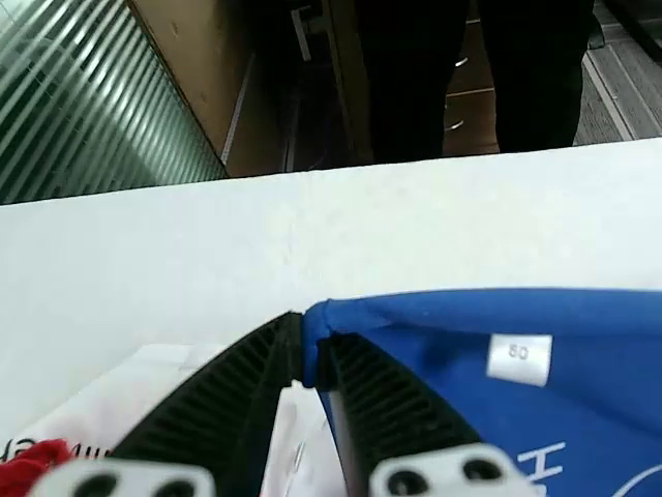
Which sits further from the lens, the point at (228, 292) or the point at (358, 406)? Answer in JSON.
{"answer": "point at (228, 292)"}
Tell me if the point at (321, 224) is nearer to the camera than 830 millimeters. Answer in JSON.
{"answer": true}
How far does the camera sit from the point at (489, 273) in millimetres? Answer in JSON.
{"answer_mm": 303}
